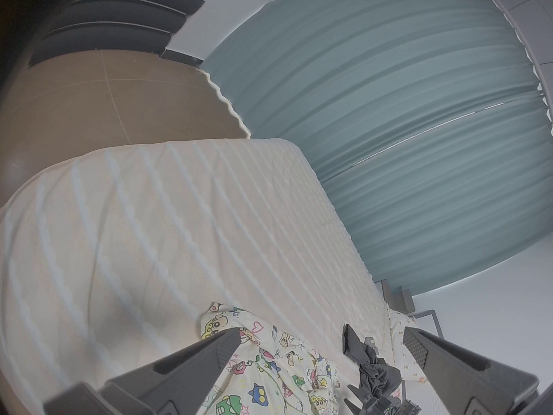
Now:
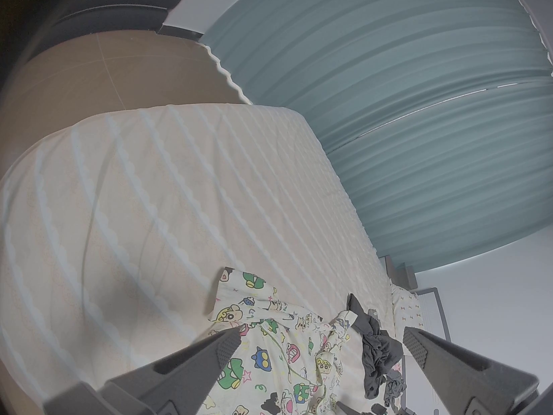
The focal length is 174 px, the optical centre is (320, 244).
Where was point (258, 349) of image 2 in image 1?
[255, 385]
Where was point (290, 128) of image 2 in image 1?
[286, 160]
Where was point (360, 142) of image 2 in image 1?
[354, 171]
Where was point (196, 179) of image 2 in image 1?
[194, 221]
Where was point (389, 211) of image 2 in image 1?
[384, 236]
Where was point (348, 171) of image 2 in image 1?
[343, 198]
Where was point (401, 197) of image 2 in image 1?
[395, 223]
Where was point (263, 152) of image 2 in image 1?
[259, 188]
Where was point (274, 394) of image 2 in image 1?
out of view
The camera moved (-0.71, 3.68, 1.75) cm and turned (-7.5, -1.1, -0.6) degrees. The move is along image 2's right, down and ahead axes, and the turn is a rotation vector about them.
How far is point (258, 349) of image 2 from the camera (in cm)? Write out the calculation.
In image 1: (255, 385)
Lens distortion: too large to triangulate
Depth by eye: about 27.5 cm
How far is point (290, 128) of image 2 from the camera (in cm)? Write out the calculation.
In image 1: (286, 160)
Lens distortion: too large to triangulate
Depth by eye: about 75.2 cm
